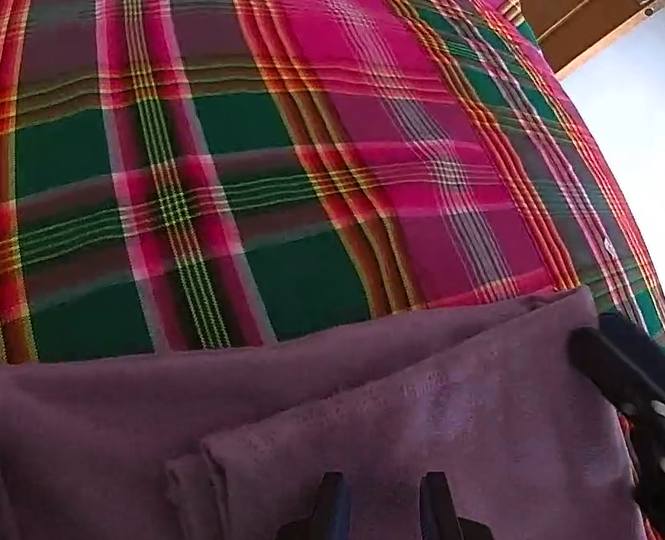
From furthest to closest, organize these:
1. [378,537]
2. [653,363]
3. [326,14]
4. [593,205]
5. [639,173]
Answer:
[639,173] > [593,205] > [326,14] > [653,363] > [378,537]

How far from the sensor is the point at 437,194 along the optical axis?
213 mm

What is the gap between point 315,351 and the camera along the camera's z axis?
12.7cm

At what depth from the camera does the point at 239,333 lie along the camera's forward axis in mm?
142

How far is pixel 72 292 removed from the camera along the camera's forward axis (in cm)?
12.4

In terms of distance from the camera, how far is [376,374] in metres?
0.132

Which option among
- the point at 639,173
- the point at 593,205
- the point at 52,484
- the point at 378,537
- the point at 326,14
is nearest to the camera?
the point at 52,484

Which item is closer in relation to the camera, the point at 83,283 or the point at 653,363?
the point at 83,283

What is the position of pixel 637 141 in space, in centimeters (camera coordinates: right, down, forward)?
(92.5, -46.6, 114.0)

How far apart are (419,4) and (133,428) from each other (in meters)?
0.365

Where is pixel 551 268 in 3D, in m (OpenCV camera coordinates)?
(0.124, -0.005, 0.236)

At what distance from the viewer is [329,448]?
0.375 feet

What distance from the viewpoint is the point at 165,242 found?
5.71 inches

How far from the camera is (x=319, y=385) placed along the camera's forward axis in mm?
124

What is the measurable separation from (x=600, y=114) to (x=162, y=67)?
1480 mm

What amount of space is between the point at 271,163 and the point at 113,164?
0.063 metres

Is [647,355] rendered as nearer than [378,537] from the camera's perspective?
No

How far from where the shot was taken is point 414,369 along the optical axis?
134mm

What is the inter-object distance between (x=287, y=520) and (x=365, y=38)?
26.3 cm

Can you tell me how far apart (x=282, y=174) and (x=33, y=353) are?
113mm

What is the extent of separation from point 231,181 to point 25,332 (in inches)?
3.58

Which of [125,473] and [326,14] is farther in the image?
[326,14]

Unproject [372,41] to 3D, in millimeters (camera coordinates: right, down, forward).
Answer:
(20, -147, 257)
